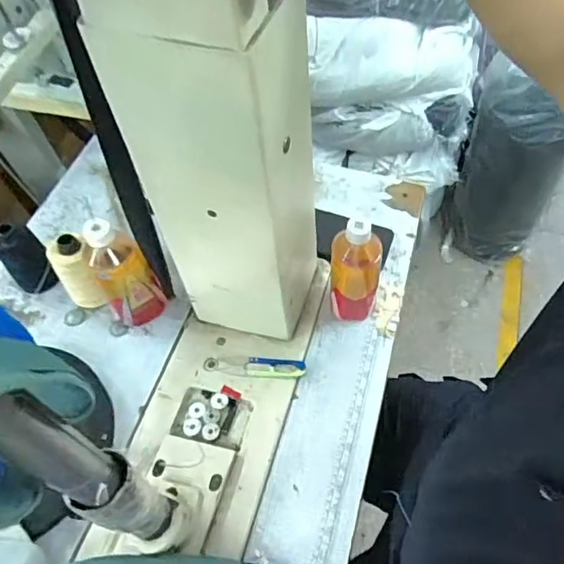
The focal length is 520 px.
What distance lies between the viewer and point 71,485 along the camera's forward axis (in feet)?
1.30

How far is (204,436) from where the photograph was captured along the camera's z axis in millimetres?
683

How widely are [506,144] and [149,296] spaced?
3.187 feet

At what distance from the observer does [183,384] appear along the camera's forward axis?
0.72 metres

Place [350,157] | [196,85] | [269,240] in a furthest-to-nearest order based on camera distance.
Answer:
[350,157] → [269,240] → [196,85]

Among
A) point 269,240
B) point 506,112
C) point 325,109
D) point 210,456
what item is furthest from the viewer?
point 325,109

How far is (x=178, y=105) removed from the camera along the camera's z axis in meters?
0.45

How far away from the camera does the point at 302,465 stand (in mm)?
657

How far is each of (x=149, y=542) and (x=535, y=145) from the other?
118.3 cm

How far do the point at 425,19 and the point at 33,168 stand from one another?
99.4 centimetres

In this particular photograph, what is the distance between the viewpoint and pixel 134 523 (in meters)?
0.50

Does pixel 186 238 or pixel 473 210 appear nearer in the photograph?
pixel 186 238

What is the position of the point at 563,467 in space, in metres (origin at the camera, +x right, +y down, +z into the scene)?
(0.212, 0.141, 0.370)

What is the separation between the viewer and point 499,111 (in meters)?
1.23

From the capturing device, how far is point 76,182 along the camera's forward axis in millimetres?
946

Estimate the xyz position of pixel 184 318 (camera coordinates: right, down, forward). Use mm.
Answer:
(-135, 53, 780)

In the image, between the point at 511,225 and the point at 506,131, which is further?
the point at 511,225

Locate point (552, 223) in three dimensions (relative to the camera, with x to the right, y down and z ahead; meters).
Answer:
(1.033, -0.222, 1.854)

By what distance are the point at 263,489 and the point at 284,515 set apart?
0.131 feet

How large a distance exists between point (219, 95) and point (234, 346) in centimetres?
40.6

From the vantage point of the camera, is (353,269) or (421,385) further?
(421,385)

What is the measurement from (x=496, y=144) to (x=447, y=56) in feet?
0.87

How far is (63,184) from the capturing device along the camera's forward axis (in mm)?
975
